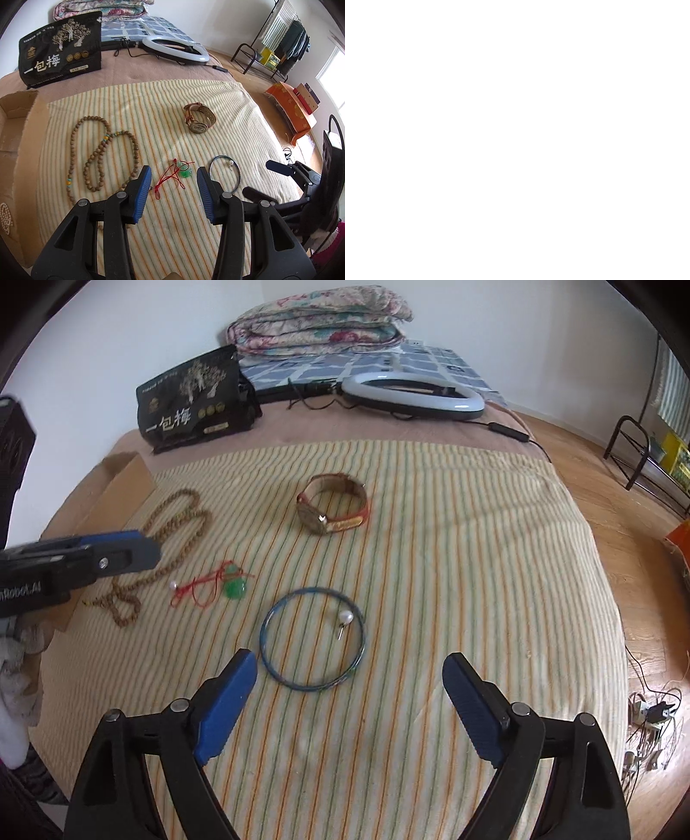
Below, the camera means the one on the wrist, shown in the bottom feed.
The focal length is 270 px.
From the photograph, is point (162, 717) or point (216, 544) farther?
point (216, 544)

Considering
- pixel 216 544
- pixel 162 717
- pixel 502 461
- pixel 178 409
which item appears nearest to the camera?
pixel 162 717

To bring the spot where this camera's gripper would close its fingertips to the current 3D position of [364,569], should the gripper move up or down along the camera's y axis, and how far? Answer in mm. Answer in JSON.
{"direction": "up", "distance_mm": 43}

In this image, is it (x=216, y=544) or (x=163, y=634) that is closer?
(x=163, y=634)

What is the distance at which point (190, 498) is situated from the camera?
0.861ft

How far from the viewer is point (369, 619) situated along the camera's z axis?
6.75 inches

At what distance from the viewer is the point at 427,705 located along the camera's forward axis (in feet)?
0.457

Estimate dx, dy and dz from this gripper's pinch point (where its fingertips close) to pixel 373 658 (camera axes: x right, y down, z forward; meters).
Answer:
(0.015, 0.012, 0.029)

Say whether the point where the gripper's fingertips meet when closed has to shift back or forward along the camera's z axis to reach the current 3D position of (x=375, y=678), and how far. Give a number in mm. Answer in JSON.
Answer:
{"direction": "forward", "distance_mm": 22}

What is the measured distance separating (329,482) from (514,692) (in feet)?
0.723

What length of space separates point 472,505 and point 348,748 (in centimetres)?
22.0

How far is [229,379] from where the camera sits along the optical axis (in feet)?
0.942

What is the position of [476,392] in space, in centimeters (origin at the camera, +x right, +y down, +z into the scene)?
(23.5, -34.0, 35.3)

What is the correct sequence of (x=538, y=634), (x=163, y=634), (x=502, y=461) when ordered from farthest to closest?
(x=502, y=461) → (x=163, y=634) → (x=538, y=634)

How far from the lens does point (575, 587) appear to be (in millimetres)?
167

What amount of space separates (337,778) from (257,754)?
50mm

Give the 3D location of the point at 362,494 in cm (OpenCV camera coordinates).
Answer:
(1.3, -7.2, 21.9)

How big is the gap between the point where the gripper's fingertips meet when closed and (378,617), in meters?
0.048

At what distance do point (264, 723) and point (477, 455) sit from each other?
340 mm

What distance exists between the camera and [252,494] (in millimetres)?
249

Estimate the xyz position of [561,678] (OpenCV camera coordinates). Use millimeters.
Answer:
(152, 71, 133)

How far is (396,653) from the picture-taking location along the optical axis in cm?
15.8

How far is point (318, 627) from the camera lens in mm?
171

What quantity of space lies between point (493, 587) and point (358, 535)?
112 millimetres

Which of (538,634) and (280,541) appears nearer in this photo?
(538,634)

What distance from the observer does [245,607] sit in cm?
18.3

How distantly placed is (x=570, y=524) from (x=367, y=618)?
0.235 meters
